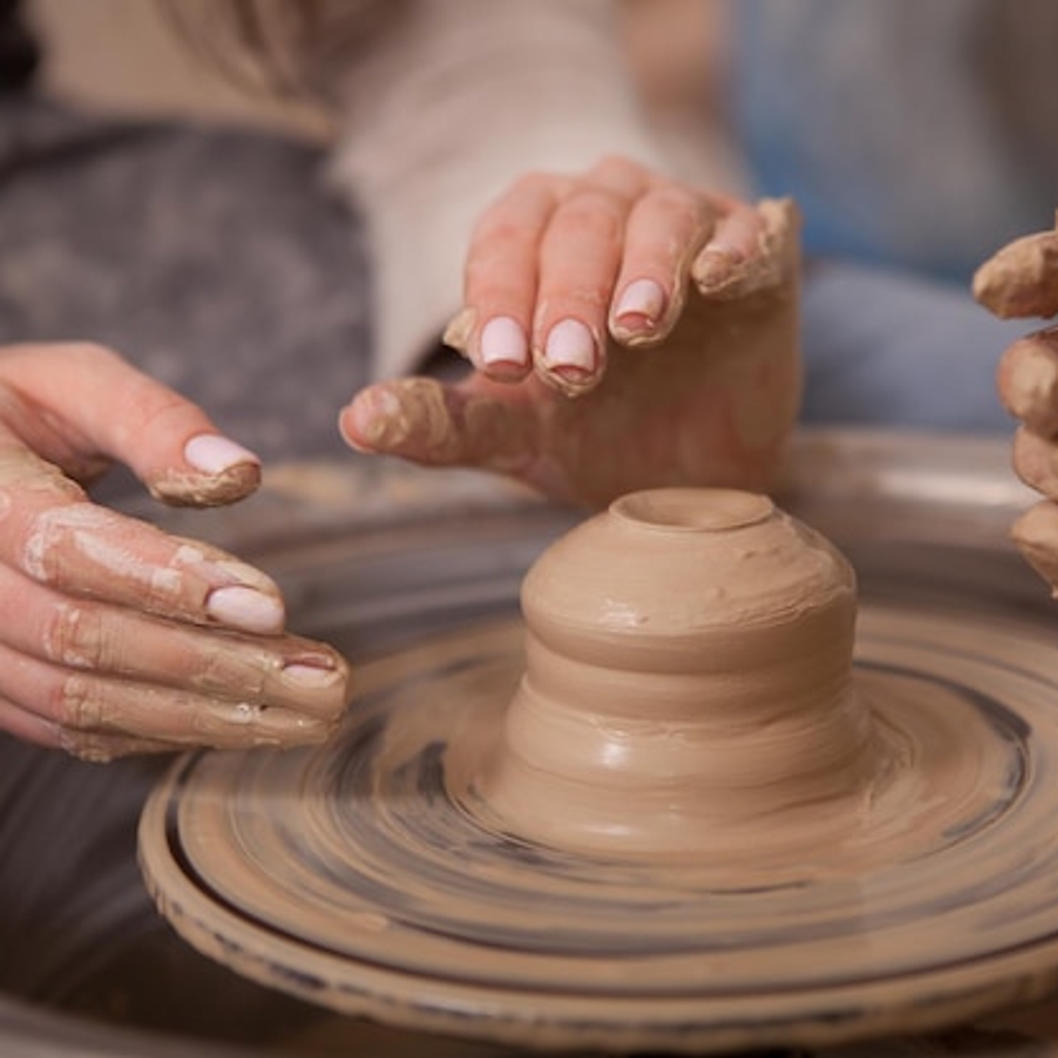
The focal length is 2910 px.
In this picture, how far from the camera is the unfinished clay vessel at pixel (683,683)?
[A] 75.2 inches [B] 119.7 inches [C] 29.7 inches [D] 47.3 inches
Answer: [C] 29.7 inches
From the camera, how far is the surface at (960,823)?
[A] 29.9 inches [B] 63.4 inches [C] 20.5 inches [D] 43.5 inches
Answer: [A] 29.9 inches
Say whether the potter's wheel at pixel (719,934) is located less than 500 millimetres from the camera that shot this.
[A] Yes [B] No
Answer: [B] No
